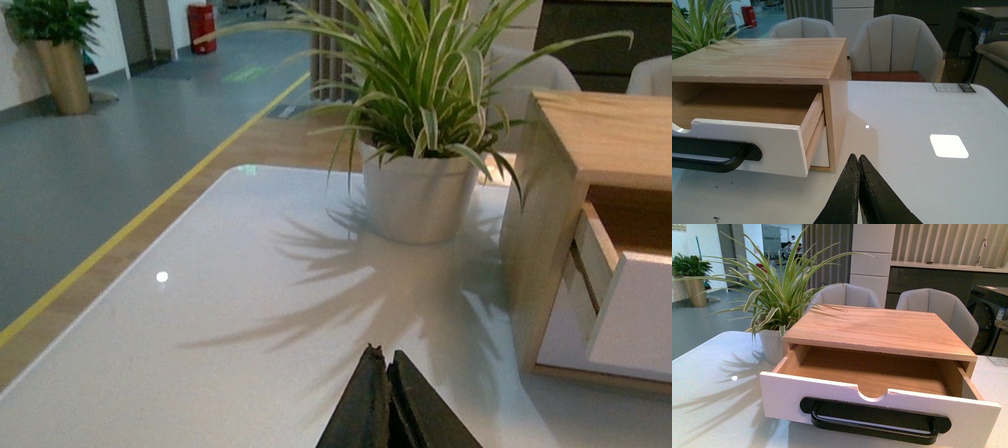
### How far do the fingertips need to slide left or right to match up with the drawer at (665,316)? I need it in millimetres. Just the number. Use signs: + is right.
183

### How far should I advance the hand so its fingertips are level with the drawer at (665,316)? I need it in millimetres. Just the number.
154

